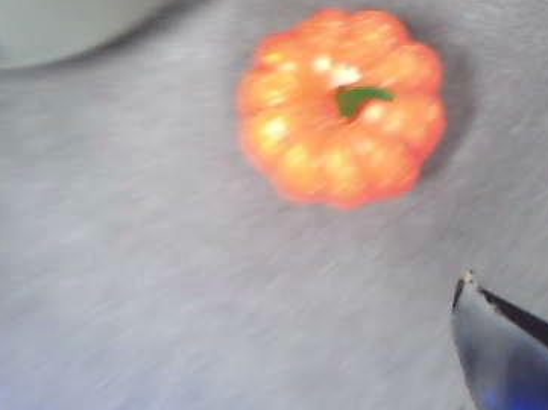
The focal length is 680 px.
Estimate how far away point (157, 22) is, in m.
0.34
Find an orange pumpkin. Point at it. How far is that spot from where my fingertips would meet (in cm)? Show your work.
Where the fingertips would meet: at (216, 296), depth ~ 13.4 cm
Orange pumpkin: at (342, 110), depth ~ 25.9 cm
Forward = object depth - fingertip depth = 25.9 - 13.4 = 12.5 cm
Right of the fingertips ~ 4.8 cm
Down from the fingertips ~ -4.7 cm
Total distance = sqrt(forward**2 + right**2 + down**2) = sqrt(12.5**2 + 4.8**2 + (-4.7)**2) = 14.2 cm
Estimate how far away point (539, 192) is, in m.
0.29
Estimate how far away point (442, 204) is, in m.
0.30
